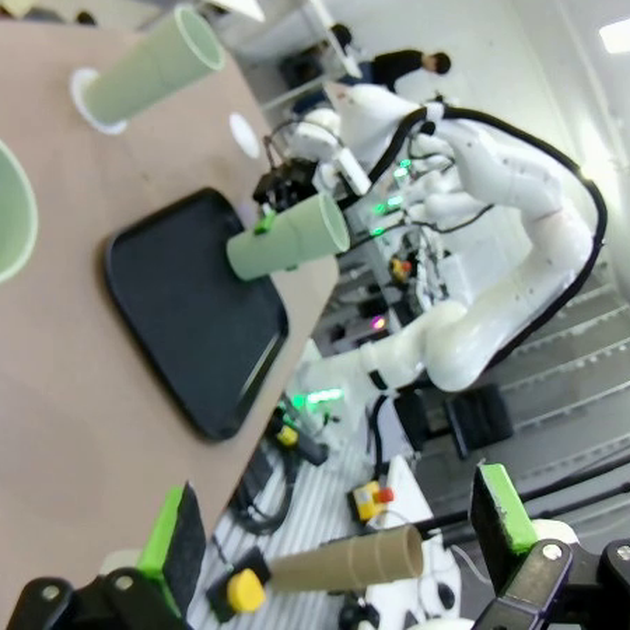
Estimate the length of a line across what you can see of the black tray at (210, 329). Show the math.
Actual size ≈ 26.3 cm
Edges: (153, 214), (251, 403)
Apparent size = √((251 - 153)² + (403 - 214)²) = 213 px
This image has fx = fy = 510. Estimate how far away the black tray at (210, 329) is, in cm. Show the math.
Depth = focal length · actual size / apparent size = 510 · 26.3 / 213 = 63.0 cm
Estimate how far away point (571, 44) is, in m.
3.283
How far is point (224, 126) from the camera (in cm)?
89.6
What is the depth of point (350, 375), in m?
1.091
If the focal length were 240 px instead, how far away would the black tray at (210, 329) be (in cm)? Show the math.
Depth = focal length · actual size / apparent size = 240 · 26.3 / 213 = 29.6 cm
